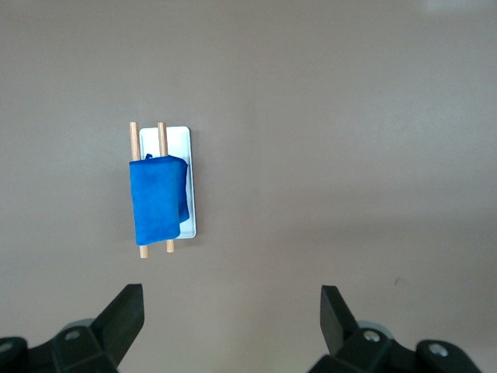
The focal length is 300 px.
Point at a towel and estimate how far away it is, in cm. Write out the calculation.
Position in the image: (158, 178)
Opposite edges: (158, 157), (163, 240)
Span in pixels = sqrt((163 - 158)^2 + (240 - 157)^2) = 83 px
Real span ≈ 15.0 cm
Depth = focal length * real span / span in pixels = 300 * 15.0 / 83 = 54.2 cm
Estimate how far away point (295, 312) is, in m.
0.677
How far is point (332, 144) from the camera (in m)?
0.646
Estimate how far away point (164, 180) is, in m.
0.538
